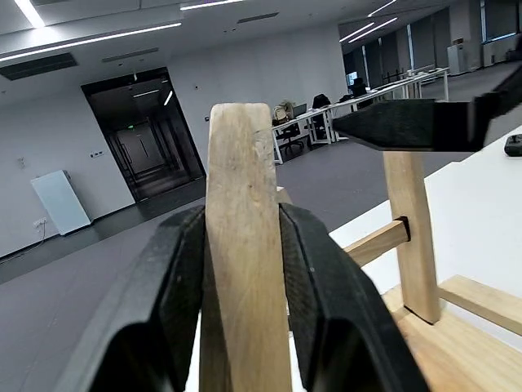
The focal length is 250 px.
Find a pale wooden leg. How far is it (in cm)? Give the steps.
Pixel: (241, 216)
Edges: (209, 247), (280, 247)
Span in pixels = 280 − 209 = 71 px
Actual span ≈ 2.5 cm
Distance from the camera = focal length × actual span ÷ span in pixels = 250 × 2.5 ÷ 71 = 8.8 cm
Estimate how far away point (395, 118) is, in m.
0.131
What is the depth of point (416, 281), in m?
0.221
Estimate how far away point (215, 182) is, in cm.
9.3
